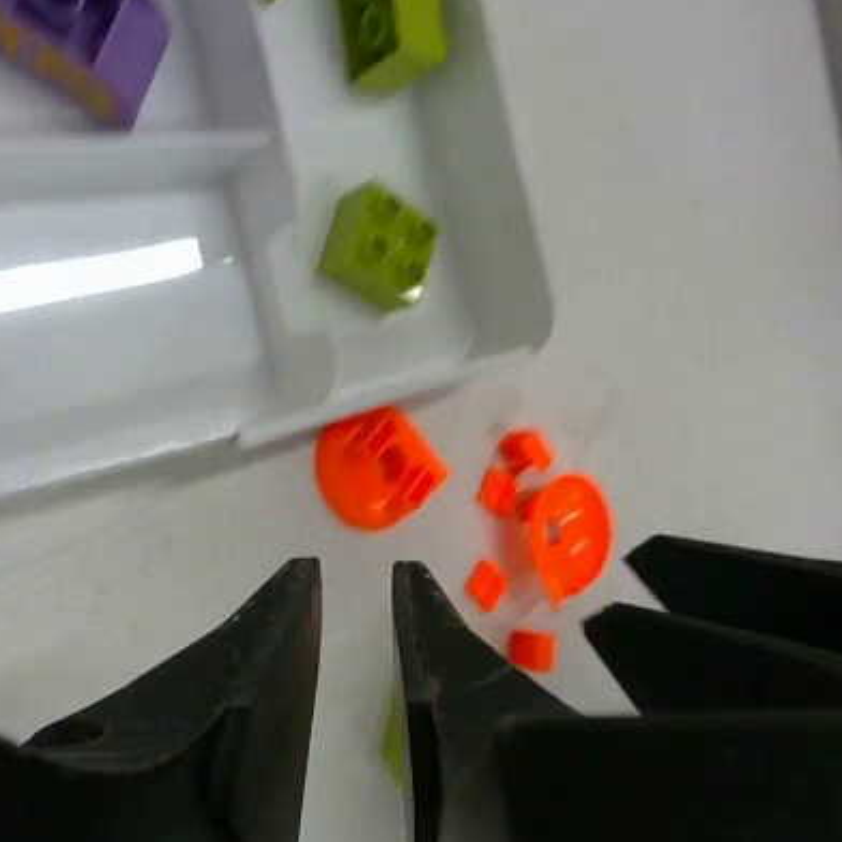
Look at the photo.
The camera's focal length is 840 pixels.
To be horizontally centred in the wrist-camera photo, does the white plastic tray located at (110, 297) need to move right or left?
=> Right
Which horizontal direction does the lego located at (379, 250) take toward the white plastic tray located at (110, 297) in this image, right or left?
=> Left
Does the width of the lego located at (379, 250) fall short of 6.7 cm?
=> Yes
